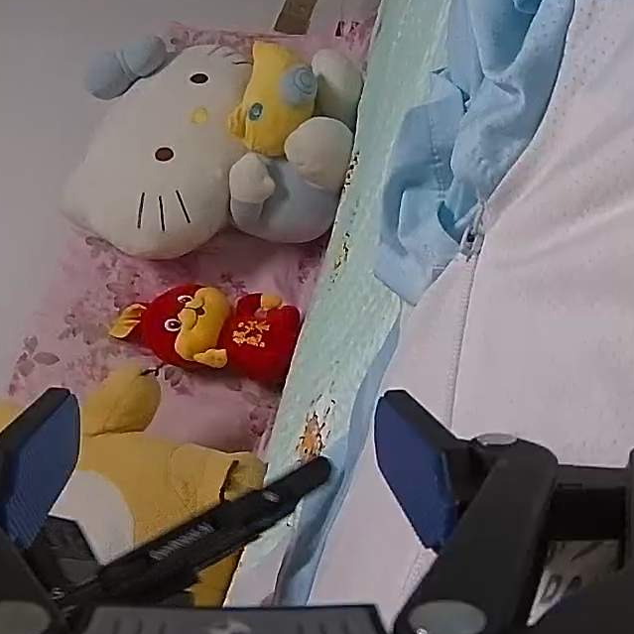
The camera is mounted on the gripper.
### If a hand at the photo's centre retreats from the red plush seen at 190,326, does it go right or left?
Right.

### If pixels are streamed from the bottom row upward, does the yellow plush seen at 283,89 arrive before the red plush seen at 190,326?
No.

